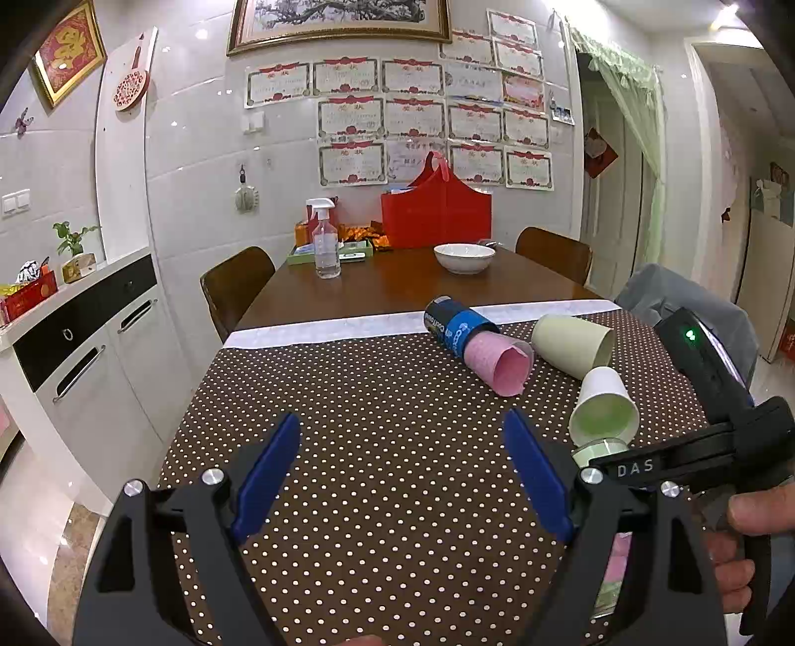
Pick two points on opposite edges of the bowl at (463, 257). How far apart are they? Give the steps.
True size ≈ 14.5 cm
Opposite edges: (437, 259), (492, 259)
Apparent size = 492 - 437 = 55 px
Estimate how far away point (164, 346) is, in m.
1.12
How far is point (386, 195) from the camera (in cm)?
103.4
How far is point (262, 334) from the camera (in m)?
0.50
